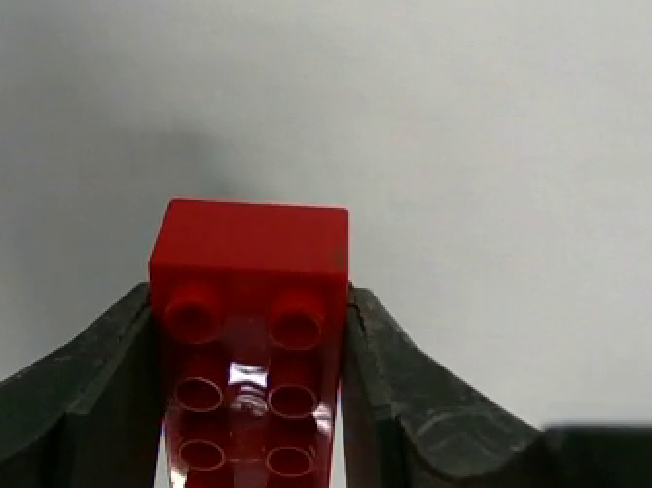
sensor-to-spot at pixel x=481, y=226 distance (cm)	21.2
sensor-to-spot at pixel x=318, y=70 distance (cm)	17.5
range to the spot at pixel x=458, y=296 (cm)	22.5
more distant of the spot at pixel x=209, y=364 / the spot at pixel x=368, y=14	spot at pixel x=368, y=14
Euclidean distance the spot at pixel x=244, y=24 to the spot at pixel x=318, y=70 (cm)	2.1
